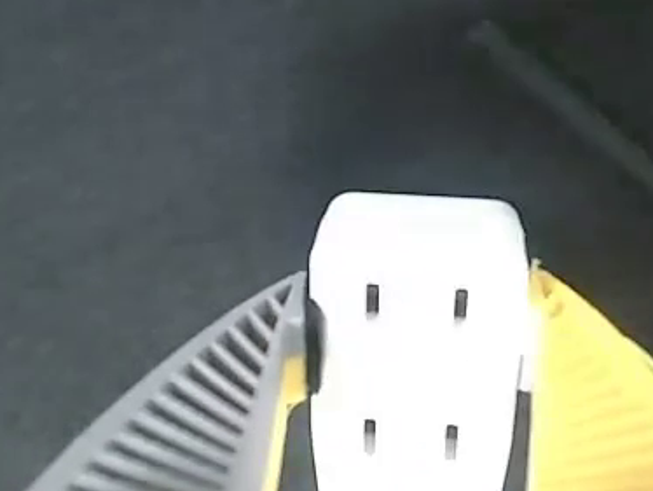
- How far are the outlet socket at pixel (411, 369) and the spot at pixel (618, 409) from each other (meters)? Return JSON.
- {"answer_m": 0.029}
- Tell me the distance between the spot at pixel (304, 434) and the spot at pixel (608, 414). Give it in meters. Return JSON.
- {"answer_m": 0.061}
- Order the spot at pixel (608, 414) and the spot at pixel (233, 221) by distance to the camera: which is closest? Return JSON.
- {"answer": "spot at pixel (608, 414)"}
